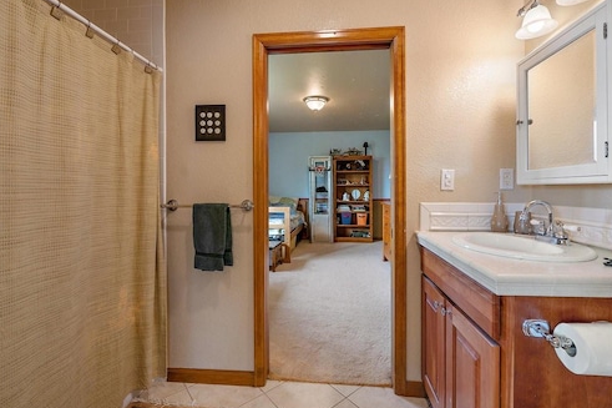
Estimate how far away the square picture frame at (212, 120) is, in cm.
158.2
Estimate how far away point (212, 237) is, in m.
1.526
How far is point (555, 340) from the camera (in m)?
0.707
